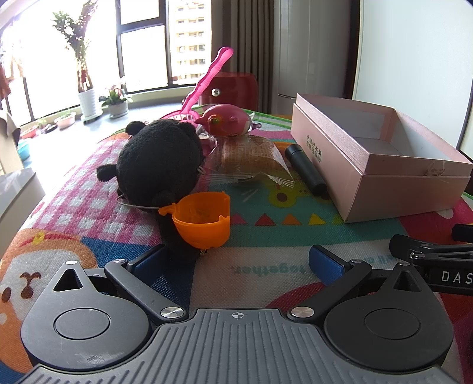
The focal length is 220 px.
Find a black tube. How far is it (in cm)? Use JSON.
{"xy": [307, 168], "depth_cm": 22.4}
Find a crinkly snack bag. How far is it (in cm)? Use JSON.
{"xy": [251, 161], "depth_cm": 20.3}
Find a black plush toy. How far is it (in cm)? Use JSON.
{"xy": [160, 165], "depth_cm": 16.0}
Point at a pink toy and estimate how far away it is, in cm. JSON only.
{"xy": [228, 120], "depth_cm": 20.6}
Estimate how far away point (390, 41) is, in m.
0.385
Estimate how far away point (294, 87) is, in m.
0.858
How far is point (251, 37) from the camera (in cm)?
90.1
